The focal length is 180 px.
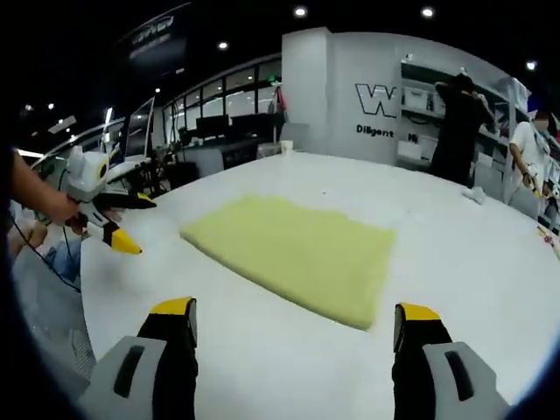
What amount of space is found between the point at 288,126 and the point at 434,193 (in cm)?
218.0

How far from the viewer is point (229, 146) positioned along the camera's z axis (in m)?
2.05

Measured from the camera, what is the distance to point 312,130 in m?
2.35

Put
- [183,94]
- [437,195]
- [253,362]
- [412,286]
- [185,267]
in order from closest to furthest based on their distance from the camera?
[253,362]
[412,286]
[185,267]
[437,195]
[183,94]

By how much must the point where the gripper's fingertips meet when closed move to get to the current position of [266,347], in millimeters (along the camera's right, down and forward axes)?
(-35, 69, 18)

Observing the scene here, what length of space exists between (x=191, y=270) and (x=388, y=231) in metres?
0.35

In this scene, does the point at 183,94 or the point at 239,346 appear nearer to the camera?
the point at 239,346

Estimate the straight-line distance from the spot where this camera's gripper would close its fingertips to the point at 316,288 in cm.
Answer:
8.8

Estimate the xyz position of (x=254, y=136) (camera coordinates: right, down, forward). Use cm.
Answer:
(-53.2, -119.5, 247.6)

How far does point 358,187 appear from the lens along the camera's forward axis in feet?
1.75

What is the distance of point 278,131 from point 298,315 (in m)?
2.67

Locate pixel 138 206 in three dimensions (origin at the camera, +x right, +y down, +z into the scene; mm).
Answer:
(-281, -22, 257)

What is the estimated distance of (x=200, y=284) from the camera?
213mm

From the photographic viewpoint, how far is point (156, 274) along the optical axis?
0.22m

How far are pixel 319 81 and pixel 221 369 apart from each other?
2.75m

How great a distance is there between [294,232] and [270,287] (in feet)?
0.41

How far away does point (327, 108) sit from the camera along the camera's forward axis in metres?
2.17

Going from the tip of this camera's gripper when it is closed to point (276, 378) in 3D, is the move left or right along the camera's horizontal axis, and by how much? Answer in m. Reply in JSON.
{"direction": "left", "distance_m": 0.023}

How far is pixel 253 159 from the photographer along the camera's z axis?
2.42m

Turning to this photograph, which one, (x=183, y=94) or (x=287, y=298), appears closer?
(x=287, y=298)

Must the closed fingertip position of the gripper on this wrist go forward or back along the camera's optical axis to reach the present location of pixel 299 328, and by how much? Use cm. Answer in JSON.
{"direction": "forward", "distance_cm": 3.9}

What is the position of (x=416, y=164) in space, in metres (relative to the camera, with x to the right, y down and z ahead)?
(1.578, -0.677, 1.860)

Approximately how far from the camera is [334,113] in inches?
90.52

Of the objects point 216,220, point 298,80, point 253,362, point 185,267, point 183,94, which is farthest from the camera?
point 183,94

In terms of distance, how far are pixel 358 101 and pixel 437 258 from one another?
2.59 meters

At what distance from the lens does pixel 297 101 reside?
2247mm

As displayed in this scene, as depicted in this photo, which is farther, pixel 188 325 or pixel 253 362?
pixel 253 362
